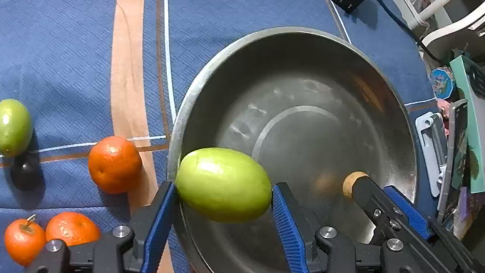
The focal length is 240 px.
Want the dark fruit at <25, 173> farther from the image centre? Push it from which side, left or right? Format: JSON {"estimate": "right"}
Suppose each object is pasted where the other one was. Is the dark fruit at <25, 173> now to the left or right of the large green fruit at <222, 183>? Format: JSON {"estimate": "right"}
